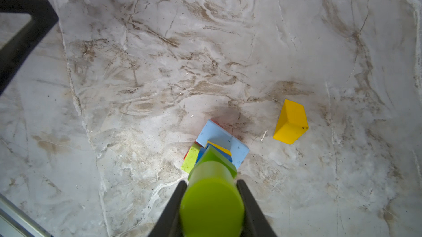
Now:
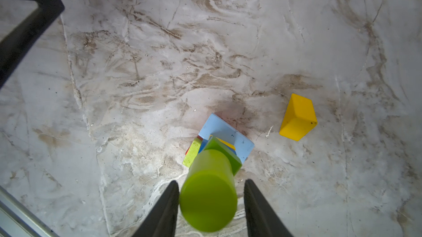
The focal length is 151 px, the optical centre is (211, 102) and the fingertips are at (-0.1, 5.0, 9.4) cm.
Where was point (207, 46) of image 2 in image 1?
[203, 54]
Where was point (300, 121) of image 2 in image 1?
[292, 126]
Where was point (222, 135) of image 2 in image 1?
[219, 141]
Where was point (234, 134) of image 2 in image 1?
[230, 139]
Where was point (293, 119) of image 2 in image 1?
[285, 124]
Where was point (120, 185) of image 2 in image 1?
[120, 190]
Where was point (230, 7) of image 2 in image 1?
[225, 17]
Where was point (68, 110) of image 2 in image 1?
[67, 117]
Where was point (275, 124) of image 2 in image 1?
[269, 129]
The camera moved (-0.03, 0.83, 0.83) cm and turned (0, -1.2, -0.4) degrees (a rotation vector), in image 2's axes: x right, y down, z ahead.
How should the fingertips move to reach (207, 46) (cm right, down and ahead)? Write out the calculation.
Match in image 1: (203, 54)
Lens distortion: small
With the camera's turn undone = (203, 54) rotated by (0, 1.2, 0.4) degrees = (207, 54)
Shift in y = 54 − 46 = 8 px, too small to triangulate
Estimated depth ≈ 21.8 cm
Right of the camera ≈ -0.7 cm
Down from the camera ≈ -7.6 cm
From the fingertips = (right, down, depth) − fingertips = (-0.7, -7.6, 21.8) − (-0.1, 5.0, 9.4) = (-0.6, -12.6, 12.4) cm
Between the fingers? no
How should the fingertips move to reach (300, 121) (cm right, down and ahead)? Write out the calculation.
Match in image 1: (292, 126)
Lens distortion: small
With the camera's turn undone = (292, 126) rotated by (0, 1.2, 0.4) degrees = (296, 127)
Shift in y = 127 − 121 = 6 px, too small to triangulate
Estimated depth ≈ 18.9 cm
Right of the camera ≈ 11.1 cm
Down from the camera ≈ 2.2 cm
From the fingertips = (right, down, depth) − fingertips = (11.1, 2.2, 18.9) − (-0.1, 5.0, 9.4) = (11.2, -2.8, 9.5) cm
Between the fingers? no
